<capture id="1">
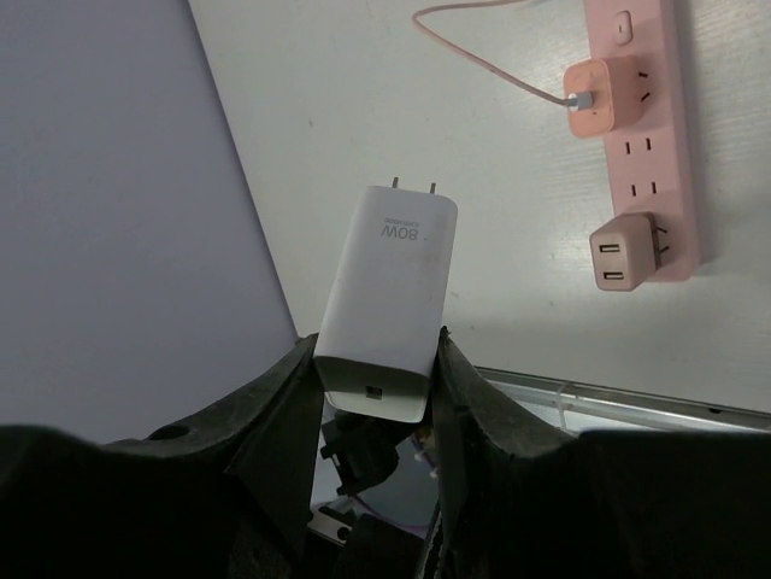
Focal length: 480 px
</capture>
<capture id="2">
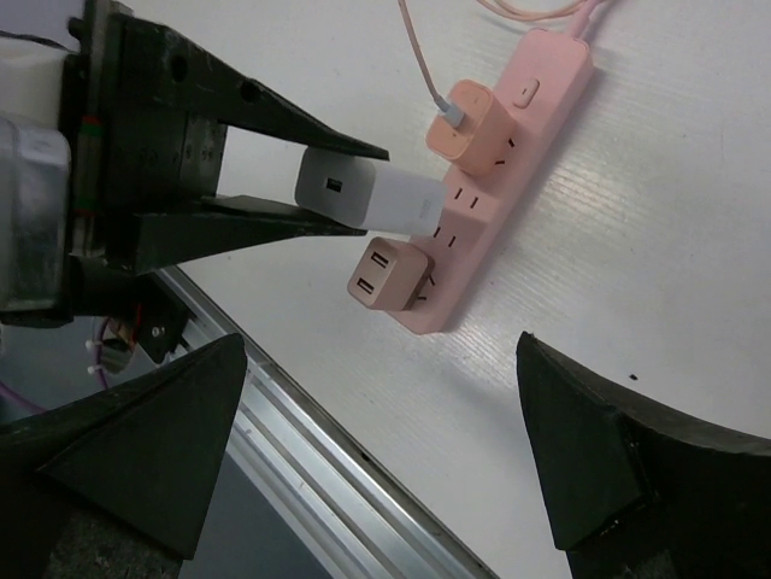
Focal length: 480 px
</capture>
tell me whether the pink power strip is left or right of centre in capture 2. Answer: right
